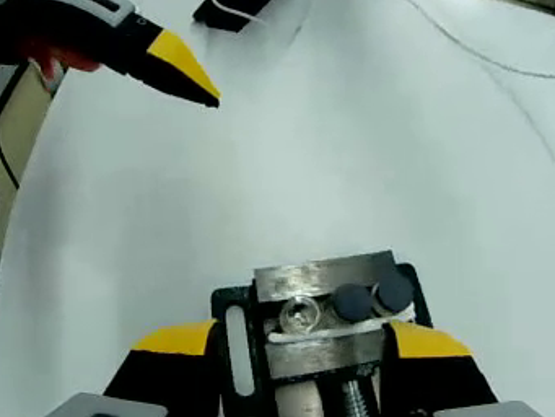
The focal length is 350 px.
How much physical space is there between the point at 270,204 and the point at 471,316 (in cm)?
16.9

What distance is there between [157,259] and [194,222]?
0.039m

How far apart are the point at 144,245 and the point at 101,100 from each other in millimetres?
179

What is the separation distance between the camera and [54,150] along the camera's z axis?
274mm

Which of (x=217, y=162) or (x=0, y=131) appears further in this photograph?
(x=0, y=131)

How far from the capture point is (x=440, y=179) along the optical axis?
272 millimetres

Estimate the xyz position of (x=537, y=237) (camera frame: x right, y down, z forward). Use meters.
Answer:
(0.228, 0.034, 0.242)

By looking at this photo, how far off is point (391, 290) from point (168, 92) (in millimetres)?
154

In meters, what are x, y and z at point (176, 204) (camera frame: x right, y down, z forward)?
(-0.076, -0.002, 0.252)

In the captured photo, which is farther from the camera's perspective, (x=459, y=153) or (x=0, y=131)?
(x=0, y=131)

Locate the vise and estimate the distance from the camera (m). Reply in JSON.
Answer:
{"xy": [324, 403], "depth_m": 0.167}

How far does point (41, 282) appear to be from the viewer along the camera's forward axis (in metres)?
0.210

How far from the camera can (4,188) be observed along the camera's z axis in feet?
3.598

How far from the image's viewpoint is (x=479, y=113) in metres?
0.322

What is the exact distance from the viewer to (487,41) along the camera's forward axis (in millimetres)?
415

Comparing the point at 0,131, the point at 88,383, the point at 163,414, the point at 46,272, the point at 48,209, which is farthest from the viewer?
the point at 0,131

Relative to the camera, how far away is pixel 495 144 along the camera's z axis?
11.76 inches

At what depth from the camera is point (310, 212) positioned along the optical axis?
0.253 m
